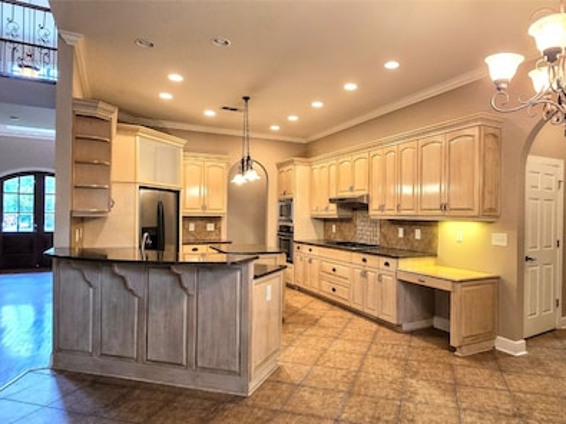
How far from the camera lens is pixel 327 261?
228 inches

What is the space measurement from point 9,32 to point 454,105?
8.28 metres

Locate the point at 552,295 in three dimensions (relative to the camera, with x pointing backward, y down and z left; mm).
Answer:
(-4325, 983, -3163)

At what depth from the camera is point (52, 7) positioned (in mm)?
3221

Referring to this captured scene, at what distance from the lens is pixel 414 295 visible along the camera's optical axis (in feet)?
14.6

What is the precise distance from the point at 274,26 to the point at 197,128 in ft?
13.3

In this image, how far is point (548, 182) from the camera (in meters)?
4.23

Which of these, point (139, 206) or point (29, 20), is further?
point (29, 20)

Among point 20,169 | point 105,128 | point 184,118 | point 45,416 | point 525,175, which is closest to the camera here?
point 45,416

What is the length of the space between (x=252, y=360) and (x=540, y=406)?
81.6 inches

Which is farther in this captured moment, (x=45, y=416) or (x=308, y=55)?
(x=308, y=55)

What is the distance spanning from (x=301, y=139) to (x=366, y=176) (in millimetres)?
2683

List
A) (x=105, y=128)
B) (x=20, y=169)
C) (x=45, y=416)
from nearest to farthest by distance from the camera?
(x=45, y=416)
(x=105, y=128)
(x=20, y=169)

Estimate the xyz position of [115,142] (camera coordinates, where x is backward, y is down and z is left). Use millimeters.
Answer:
(-5254, -877, 2077)

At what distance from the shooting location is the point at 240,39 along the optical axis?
353cm

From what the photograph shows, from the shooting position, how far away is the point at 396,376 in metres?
3.19

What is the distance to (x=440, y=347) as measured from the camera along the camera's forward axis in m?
3.84

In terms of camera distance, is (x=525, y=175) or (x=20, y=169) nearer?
(x=525, y=175)

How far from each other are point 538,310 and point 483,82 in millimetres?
2593

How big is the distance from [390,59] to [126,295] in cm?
315

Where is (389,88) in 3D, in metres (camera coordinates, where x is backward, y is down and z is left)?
(-4.59, -1.47, -1.27)

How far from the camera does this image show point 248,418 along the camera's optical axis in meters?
2.59

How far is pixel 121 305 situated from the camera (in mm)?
3303
